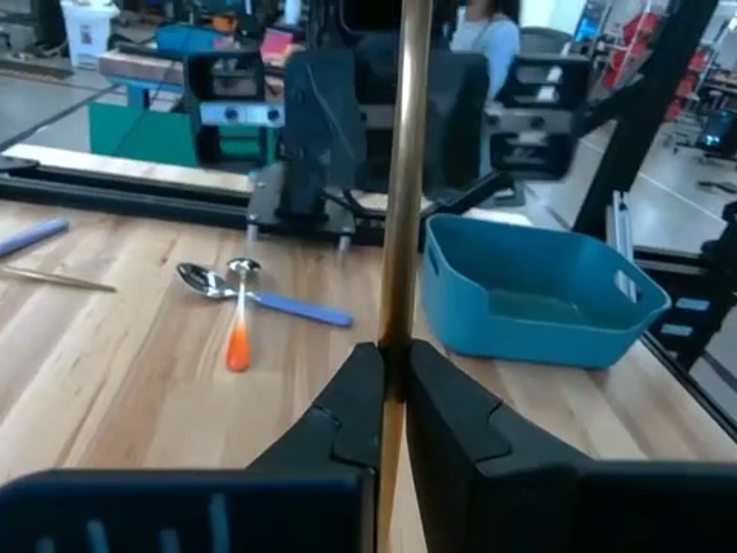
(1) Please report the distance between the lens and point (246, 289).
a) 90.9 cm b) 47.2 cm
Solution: b
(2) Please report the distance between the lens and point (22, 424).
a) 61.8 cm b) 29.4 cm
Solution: b
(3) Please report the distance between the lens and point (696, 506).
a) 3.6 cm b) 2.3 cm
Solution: a
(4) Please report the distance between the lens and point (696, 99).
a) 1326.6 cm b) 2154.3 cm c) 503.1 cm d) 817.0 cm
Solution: c
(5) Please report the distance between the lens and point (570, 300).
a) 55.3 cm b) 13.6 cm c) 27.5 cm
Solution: a
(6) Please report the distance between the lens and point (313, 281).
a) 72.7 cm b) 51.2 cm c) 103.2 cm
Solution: b
